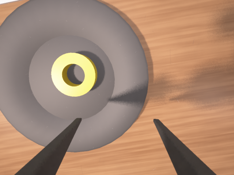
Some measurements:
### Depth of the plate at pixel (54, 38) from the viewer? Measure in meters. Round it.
0.19 m

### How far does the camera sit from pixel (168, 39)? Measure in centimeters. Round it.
20 cm

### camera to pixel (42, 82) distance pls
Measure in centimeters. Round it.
21 cm

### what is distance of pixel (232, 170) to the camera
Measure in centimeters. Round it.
24 cm

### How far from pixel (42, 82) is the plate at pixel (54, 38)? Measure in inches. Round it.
3 in

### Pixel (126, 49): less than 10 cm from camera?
No

